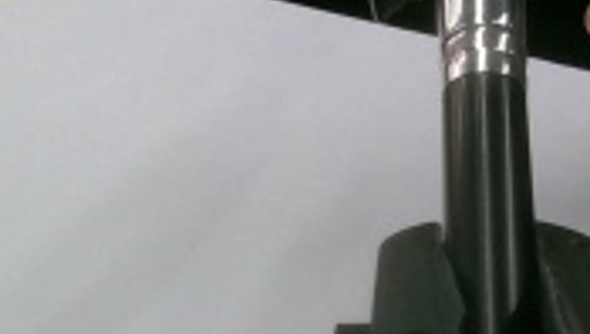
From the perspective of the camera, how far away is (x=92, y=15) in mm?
518

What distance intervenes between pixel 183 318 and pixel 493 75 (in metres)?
0.213

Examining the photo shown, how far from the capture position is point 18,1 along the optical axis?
531 millimetres

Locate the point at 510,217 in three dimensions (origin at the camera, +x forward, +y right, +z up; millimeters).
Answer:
(81, 25, -6)

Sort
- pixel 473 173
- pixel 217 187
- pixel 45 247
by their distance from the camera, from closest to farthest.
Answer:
1. pixel 473 173
2. pixel 45 247
3. pixel 217 187

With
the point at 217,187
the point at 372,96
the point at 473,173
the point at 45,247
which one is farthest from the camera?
the point at 372,96

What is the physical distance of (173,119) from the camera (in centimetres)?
40.4

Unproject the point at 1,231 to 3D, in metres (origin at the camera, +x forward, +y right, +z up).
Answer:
(0.323, -0.119, -0.028)

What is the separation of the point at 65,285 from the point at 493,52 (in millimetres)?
241

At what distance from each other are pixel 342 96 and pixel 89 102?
5.40 inches

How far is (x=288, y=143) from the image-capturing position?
1.272 ft

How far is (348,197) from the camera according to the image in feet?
1.142

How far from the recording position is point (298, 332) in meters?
0.274

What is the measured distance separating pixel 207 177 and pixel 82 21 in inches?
7.83

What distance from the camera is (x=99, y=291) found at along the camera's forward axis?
0.957 ft

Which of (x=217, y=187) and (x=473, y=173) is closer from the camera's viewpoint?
(x=473, y=173)

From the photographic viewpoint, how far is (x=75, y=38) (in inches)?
19.06

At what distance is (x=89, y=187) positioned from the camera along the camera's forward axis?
1.152ft

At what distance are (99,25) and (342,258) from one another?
0.272 meters

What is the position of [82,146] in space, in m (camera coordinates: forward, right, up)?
(0.380, -0.101, 0.009)

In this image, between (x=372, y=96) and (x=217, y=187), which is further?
(x=372, y=96)

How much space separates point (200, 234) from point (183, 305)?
0.146ft
